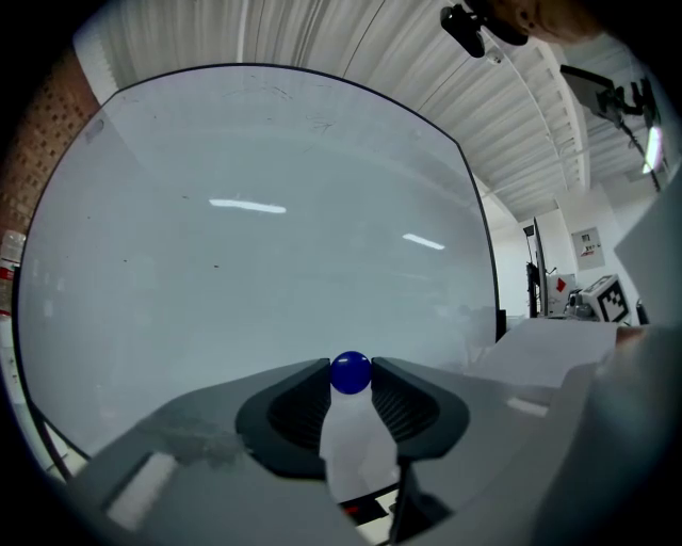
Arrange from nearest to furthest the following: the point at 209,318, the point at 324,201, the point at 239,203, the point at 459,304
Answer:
the point at 209,318
the point at 239,203
the point at 324,201
the point at 459,304

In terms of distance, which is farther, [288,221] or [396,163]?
[396,163]

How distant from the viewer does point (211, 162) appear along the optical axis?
0.460 feet

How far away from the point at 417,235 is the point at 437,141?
0.375 metres

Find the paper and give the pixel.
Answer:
(545, 350)

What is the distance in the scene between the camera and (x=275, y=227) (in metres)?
0.158

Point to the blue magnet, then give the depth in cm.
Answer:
(351,373), 9.3 cm

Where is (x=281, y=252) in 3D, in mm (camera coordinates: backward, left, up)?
(-156, 62, 22)

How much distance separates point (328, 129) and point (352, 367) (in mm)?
317

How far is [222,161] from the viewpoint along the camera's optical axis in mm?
145

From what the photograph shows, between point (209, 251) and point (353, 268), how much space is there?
0.152 m

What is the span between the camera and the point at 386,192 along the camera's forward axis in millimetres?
222

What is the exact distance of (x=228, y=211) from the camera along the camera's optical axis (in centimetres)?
14.3

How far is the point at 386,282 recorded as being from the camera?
0.193m

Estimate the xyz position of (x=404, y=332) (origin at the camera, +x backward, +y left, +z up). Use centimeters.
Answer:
(-19.0, -7.7, -7.4)

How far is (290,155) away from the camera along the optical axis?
17.8 centimetres

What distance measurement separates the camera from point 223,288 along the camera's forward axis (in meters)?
0.131

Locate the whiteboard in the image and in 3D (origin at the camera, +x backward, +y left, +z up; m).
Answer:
[256, 236], at (-0.150, 0.088, 0.038)

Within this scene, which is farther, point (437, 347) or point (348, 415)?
point (437, 347)

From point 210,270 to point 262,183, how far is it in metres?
0.111
